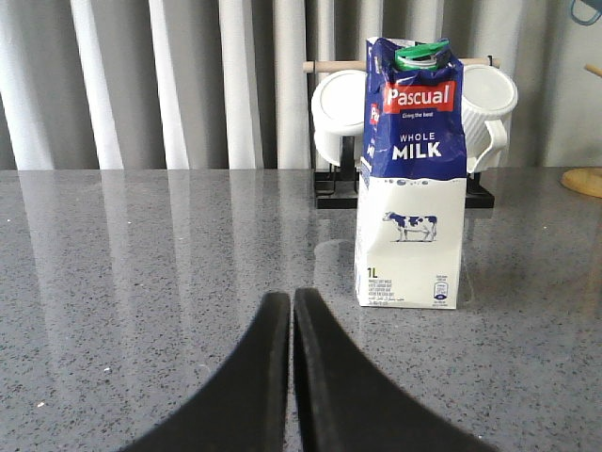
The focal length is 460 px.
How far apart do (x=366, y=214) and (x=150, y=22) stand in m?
0.570

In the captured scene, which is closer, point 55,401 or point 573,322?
point 55,401

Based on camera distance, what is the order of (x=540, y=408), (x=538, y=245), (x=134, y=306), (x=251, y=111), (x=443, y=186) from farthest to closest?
(x=251, y=111) > (x=538, y=245) > (x=134, y=306) > (x=443, y=186) > (x=540, y=408)

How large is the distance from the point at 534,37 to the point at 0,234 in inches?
31.00

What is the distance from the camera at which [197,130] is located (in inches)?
30.37

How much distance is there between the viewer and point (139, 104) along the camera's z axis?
0.770 metres

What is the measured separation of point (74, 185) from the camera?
2.307 feet

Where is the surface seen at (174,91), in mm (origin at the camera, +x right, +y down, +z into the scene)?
(-202, -180, 734)

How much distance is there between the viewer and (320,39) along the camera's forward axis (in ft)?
2.319

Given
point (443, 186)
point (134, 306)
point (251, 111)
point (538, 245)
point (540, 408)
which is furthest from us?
point (251, 111)

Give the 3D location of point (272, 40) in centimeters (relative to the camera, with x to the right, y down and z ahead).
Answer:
(-4.6, -26.1, 73.3)

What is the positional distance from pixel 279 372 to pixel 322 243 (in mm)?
410

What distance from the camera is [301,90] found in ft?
2.410

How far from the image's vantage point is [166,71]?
2.370 ft

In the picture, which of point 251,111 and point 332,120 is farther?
point 251,111

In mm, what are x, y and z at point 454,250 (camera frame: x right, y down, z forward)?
(113, 33, 343)

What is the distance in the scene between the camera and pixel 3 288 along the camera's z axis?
409 millimetres

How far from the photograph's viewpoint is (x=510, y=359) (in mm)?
306

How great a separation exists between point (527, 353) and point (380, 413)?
0.956ft

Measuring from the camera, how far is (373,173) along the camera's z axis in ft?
1.076

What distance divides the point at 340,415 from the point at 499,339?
0.300m

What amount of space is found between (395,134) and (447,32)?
0.496 meters

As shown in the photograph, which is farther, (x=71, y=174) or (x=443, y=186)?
(x=71, y=174)
